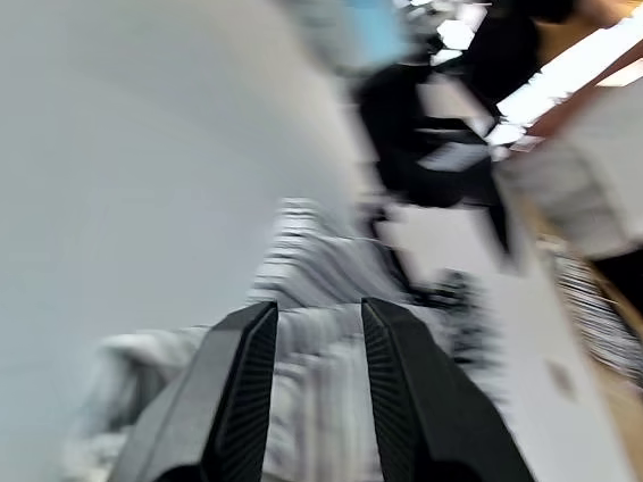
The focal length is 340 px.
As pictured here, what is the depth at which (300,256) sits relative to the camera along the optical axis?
20.0cm

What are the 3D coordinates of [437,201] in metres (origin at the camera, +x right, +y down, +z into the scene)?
(0.075, -0.025, 0.222)

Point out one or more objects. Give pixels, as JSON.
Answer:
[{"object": "bright strip", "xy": [592, 59]}]

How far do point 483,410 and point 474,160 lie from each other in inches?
7.69

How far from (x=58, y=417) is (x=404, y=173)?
206 millimetres

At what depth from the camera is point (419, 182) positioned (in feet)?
0.722

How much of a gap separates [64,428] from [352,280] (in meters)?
0.153

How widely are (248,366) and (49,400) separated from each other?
0.091m

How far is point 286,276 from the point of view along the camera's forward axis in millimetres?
189

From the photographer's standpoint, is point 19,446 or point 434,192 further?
point 434,192

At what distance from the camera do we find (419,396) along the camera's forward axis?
0.194ft

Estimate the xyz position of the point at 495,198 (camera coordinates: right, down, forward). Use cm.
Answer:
(11.4, -2.8, 22.4)

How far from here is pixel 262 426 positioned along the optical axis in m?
0.075

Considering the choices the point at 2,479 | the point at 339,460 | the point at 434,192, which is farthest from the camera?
the point at 434,192

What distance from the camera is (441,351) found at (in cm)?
6.9

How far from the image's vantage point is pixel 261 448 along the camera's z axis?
0.072m

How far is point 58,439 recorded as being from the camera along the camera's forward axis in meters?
0.110
